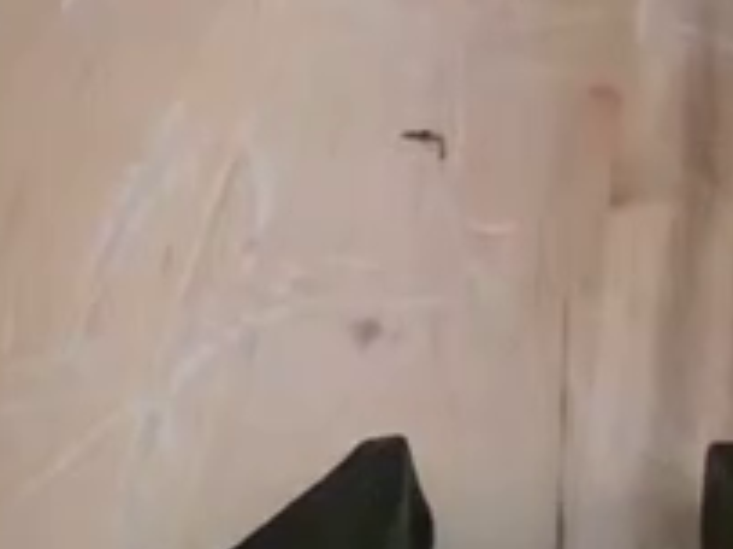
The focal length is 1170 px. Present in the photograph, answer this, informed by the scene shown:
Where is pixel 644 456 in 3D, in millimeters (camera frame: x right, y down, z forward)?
(27, 18, 112)

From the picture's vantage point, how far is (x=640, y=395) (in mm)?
115

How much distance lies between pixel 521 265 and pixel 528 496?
0.084 ft

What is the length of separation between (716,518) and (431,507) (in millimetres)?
27

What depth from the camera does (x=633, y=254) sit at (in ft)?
0.406

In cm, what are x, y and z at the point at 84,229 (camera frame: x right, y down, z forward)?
(-3.0, -0.5, 12.7)

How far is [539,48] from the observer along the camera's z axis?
0.139m

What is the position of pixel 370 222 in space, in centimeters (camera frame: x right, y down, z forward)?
(0.0, -0.6, 12.7)

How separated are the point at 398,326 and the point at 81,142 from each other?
43mm

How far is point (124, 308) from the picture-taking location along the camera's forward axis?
12.2 cm

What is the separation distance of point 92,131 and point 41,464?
0.040 metres

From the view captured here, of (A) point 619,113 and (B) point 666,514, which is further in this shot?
(A) point 619,113

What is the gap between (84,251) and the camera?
126mm

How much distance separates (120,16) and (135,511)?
0.205 feet

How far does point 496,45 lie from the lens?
0.139m

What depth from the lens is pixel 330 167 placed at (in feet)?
0.428

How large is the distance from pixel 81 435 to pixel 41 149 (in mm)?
36

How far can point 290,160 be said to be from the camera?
0.430ft

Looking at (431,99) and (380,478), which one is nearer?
(380,478)

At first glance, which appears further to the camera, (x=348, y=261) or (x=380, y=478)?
(x=348, y=261)

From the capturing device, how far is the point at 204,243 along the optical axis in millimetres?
126
